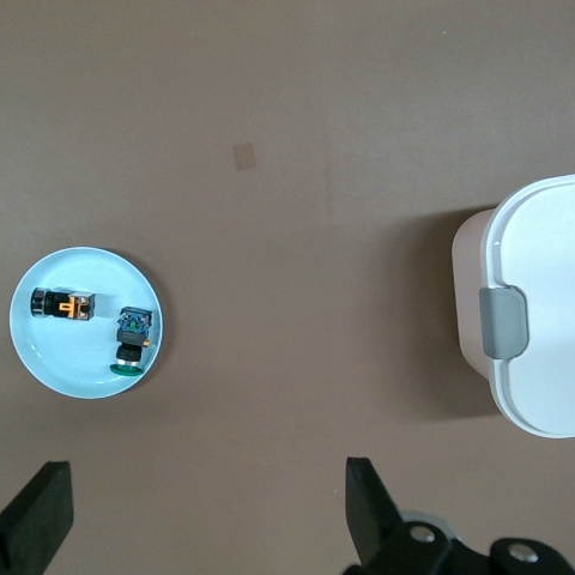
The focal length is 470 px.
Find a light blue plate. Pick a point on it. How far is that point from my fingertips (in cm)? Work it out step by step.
Where the fingertips would meet: at (211, 468), depth ≈ 16.4 cm
Light blue plate: at (67, 353), depth ≈ 57.7 cm
Ahead = object depth − fingertip depth = 57.7 − 16.4 = 41.3 cm
Right of the fingertips ≈ -20.6 cm
Down from the fingertips ≈ 1.4 cm
Straight-line distance = √(ahead² + right² + down²) = √(41.3² + (-20.6)² + 1.4²) = 46.2 cm
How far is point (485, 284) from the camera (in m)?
0.414
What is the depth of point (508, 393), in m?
0.415
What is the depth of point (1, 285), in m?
0.571
